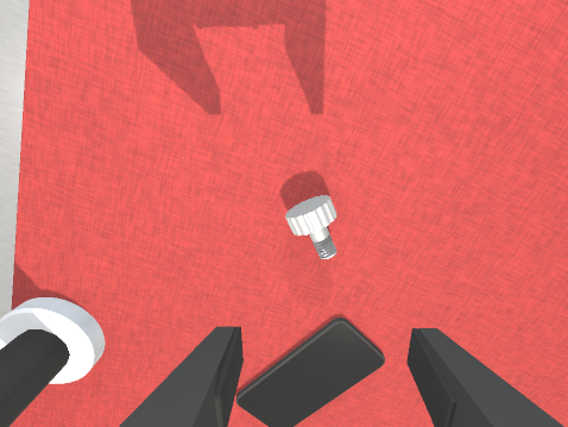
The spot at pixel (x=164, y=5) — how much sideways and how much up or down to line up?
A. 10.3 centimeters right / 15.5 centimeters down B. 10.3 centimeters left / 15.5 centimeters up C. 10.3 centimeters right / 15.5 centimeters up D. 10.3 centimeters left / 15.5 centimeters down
B

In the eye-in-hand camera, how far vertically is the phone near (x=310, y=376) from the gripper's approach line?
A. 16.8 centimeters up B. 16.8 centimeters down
B

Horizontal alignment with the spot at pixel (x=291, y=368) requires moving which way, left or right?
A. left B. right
A

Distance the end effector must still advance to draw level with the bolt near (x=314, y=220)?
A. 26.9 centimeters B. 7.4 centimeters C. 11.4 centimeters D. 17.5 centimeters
C

